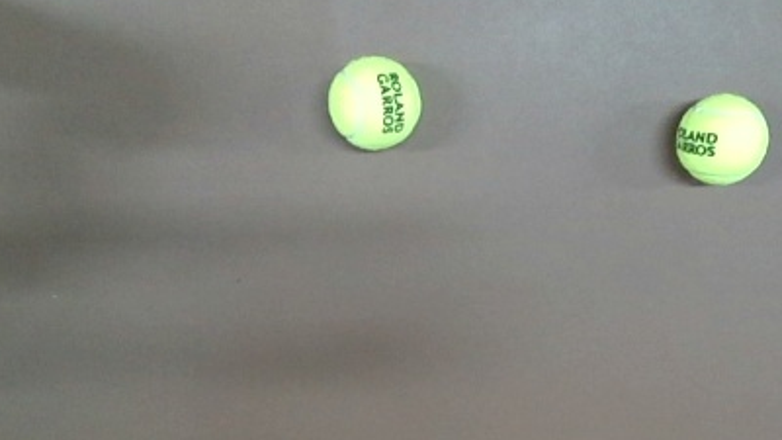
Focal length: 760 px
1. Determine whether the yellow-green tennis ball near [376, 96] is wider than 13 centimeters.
no
